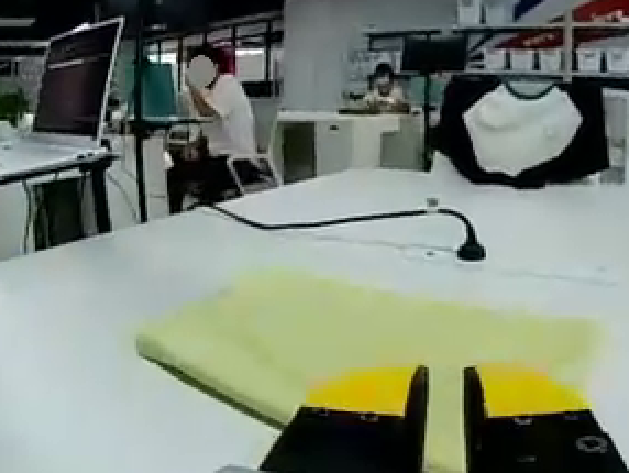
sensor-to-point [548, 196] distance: 87 cm
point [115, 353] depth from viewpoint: 38 cm
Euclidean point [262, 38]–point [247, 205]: 607 cm
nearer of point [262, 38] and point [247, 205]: point [247, 205]
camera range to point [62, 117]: 87 cm
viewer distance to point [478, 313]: 42 cm
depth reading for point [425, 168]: 422 cm
